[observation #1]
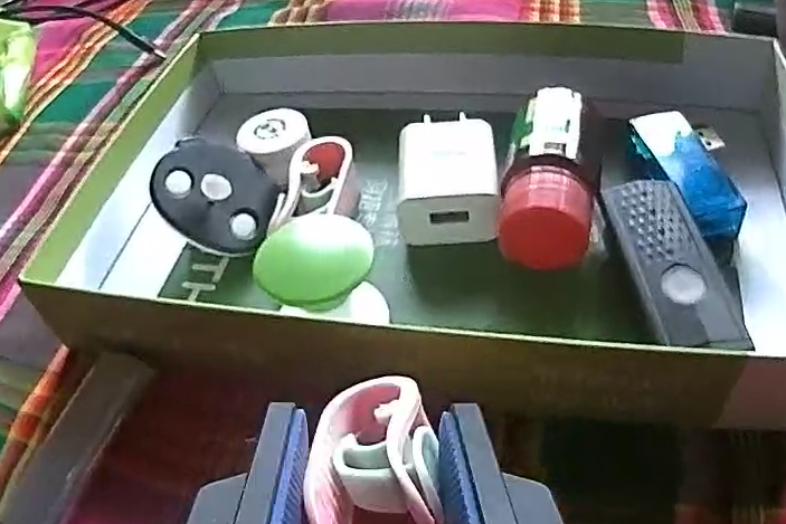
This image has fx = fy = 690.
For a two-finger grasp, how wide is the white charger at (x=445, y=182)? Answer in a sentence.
The physical width of the white charger at (x=445, y=182) comes out to 3.1 cm.
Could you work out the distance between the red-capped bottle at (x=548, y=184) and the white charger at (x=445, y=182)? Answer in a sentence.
The vector from the red-capped bottle at (x=548, y=184) to the white charger at (x=445, y=182) has a length of 3.4 cm.
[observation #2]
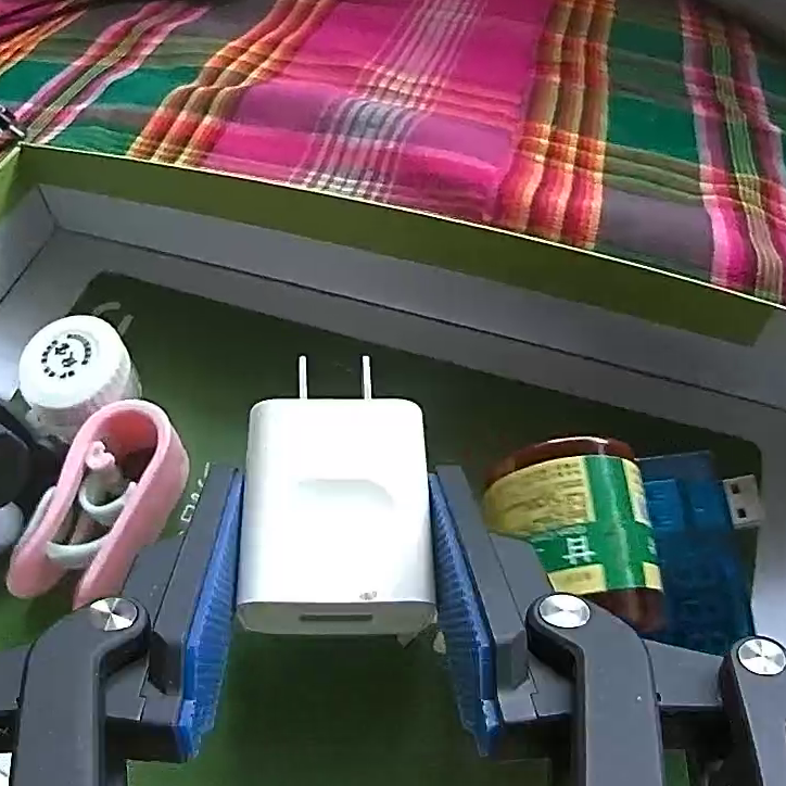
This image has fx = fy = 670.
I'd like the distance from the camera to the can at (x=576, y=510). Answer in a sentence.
The distance from the camera to the can at (x=576, y=510) is 10.4 cm.
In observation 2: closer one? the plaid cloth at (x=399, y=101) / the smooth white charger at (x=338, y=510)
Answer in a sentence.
Comparing the plaid cloth at (x=399, y=101) with the smooth white charger at (x=338, y=510), the nearer to the camera is the smooth white charger.
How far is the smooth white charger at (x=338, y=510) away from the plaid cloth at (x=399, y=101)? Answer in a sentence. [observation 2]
Measured point to point, the smooth white charger at (x=338, y=510) and the plaid cloth at (x=399, y=101) are 17.3 cm apart.
